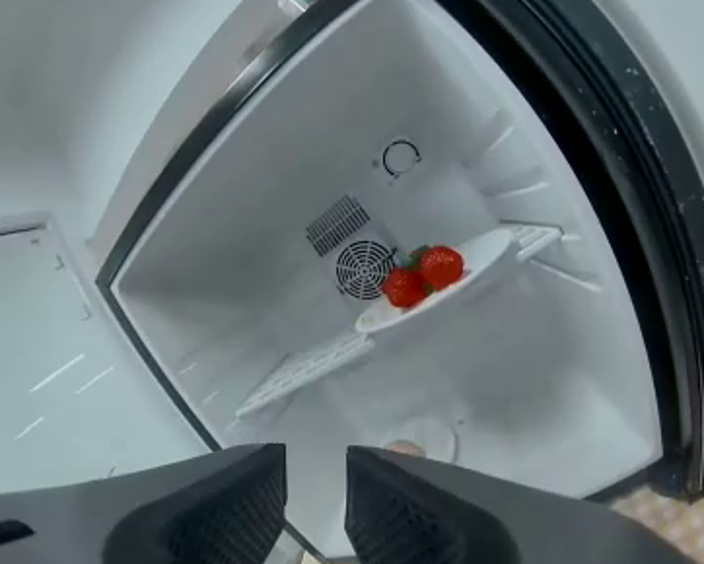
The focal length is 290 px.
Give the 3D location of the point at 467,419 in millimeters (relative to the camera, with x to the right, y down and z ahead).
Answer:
(164, 186, 372)

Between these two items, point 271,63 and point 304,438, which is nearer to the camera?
point 271,63

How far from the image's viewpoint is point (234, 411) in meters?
0.30

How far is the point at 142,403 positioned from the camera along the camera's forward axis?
117.8 cm

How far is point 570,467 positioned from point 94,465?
5.245ft

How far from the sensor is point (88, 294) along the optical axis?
1228mm

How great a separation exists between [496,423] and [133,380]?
1.59m

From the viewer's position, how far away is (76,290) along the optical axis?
1183mm

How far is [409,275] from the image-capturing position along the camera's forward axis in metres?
0.23

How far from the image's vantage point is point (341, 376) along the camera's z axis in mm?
453

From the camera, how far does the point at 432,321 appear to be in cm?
40.0

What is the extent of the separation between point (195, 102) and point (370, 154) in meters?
1.28

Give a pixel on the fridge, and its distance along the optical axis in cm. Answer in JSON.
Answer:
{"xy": [275, 246], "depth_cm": 42.6}

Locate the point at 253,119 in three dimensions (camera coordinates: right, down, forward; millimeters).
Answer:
(-68, -119, 192)

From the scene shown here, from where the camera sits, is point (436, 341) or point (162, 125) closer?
point (436, 341)

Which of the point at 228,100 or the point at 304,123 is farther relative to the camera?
the point at 304,123

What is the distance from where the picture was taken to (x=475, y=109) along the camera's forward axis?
7.67 inches

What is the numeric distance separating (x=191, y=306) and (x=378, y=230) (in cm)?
26.1

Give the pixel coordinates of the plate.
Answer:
(483, 257)
